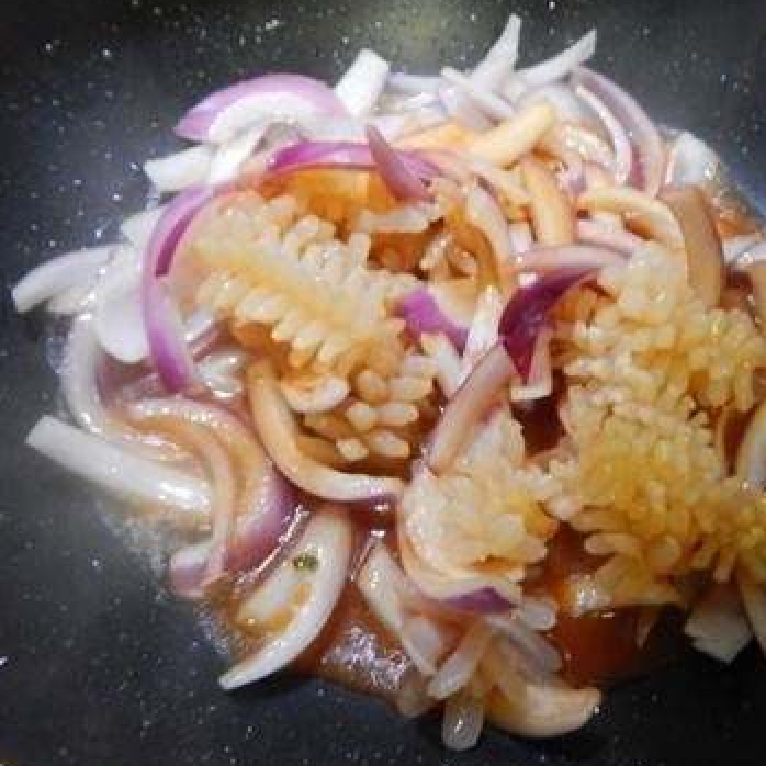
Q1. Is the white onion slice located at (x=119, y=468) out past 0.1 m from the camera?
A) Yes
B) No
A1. A

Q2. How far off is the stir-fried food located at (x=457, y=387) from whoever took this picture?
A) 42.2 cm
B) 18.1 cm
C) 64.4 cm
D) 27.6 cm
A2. D

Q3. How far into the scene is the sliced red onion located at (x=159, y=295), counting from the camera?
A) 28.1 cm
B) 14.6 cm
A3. A

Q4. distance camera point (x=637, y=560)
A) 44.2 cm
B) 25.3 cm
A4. B

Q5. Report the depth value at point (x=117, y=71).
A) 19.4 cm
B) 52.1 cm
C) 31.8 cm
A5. C

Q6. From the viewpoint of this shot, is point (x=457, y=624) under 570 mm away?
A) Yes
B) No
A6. A

